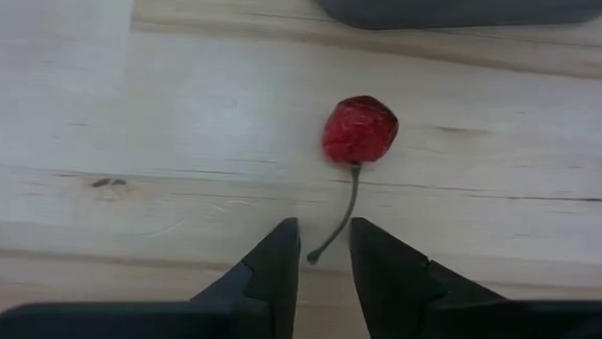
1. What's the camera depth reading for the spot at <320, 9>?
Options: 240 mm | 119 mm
119 mm
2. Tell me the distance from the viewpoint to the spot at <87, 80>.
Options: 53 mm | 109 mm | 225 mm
109 mm
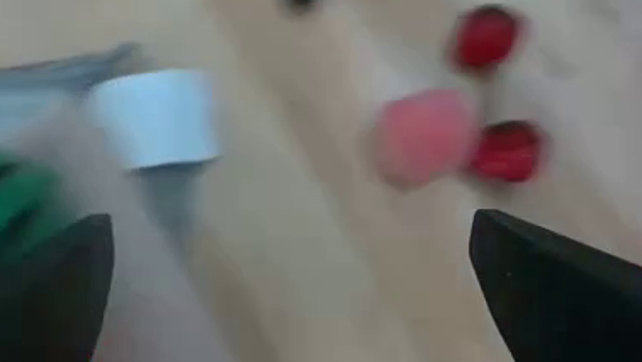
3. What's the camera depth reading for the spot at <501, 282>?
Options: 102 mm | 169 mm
102 mm
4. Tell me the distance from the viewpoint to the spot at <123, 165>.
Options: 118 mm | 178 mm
178 mm
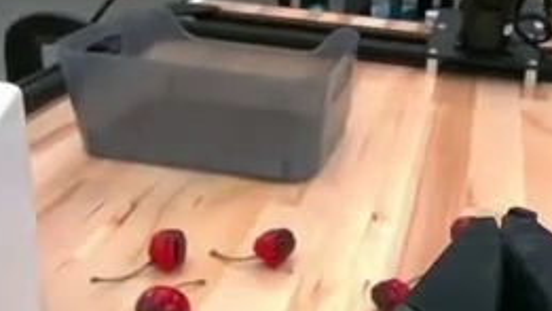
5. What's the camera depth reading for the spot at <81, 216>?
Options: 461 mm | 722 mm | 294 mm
461 mm
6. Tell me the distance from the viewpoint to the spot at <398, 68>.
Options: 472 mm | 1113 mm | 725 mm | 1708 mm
725 mm
